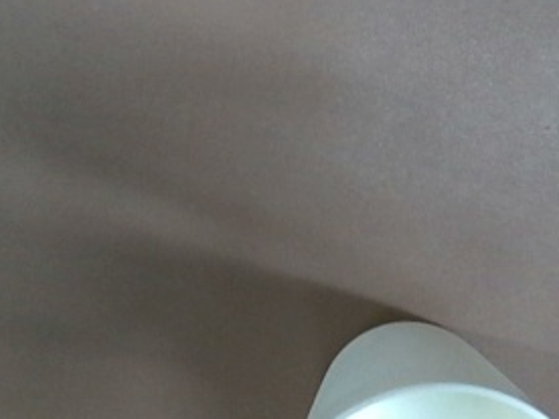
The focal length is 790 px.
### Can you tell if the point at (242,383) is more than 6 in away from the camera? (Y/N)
Y

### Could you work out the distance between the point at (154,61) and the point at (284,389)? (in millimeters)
Just about 113 mm.

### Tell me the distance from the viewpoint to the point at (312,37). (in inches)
Depth: 10 in.

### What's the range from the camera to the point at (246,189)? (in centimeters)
Estimated at 25 cm.

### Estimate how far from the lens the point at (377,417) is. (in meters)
0.26 m from the camera.

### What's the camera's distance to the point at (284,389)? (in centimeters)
Maybe 26 cm.

